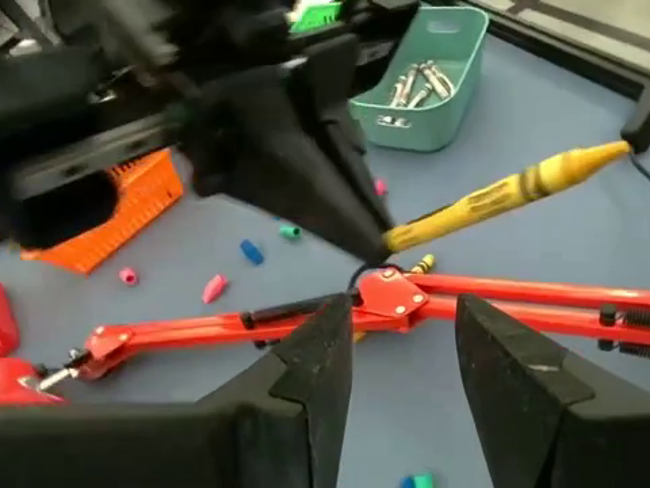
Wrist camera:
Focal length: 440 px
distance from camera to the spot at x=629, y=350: 22.1 centimetres.
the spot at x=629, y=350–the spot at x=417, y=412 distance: 12.8 centimetres.
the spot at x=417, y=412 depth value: 27.7 centimetres.
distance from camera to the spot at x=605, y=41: 159.9 centimetres.
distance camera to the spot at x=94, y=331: 40.1 centimetres.
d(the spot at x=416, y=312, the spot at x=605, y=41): 187.5 centimetres.
